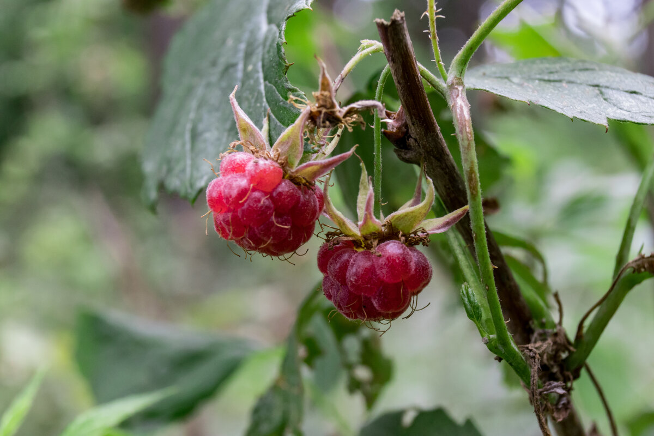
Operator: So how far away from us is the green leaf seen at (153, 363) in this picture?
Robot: 191mm
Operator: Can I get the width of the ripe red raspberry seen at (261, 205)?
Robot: 15mm
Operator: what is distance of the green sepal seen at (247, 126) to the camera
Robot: 98mm
